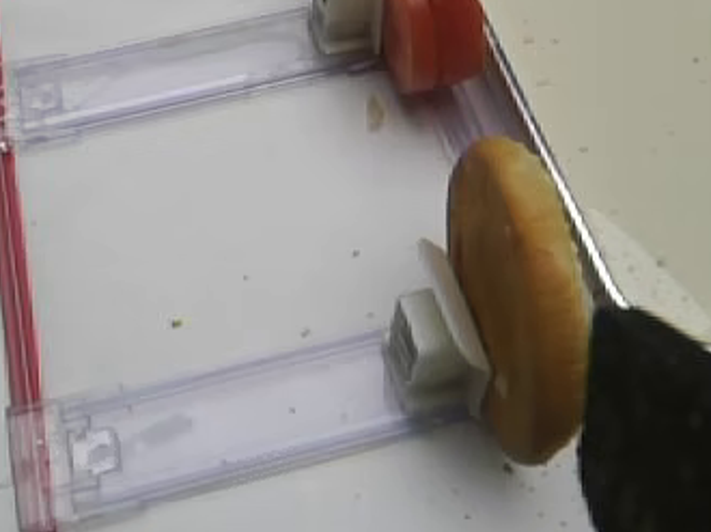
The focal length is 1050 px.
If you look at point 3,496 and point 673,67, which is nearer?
point 3,496

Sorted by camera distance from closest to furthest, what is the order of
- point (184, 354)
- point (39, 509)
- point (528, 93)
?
1. point (39, 509)
2. point (184, 354)
3. point (528, 93)

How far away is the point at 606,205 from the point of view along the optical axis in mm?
374

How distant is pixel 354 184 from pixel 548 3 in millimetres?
111

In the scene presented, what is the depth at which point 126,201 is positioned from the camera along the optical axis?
370mm

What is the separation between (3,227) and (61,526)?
106 millimetres

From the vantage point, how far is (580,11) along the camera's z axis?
411mm

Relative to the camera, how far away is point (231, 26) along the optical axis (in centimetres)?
40.5

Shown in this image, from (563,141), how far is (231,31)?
0.132 meters

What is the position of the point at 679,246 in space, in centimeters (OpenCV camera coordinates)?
(10.6, -0.7, 36.8)

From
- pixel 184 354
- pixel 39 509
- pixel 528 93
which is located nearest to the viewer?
pixel 39 509

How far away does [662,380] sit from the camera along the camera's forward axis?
0.106 metres

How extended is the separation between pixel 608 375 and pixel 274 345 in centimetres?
23.8

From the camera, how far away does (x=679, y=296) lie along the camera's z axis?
1.182ft

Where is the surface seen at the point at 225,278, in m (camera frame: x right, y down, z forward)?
(-0.044, 0.005, 0.358)

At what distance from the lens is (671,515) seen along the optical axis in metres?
0.107

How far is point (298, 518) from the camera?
1.069 feet

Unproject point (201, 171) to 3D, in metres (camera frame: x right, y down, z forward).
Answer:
(-0.055, -0.034, 0.376)

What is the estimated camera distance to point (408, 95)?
1.292 ft

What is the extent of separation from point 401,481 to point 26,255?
5.75 inches

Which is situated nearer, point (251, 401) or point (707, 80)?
point (251, 401)

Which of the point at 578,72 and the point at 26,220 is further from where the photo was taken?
the point at 578,72

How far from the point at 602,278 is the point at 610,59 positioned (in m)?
0.106
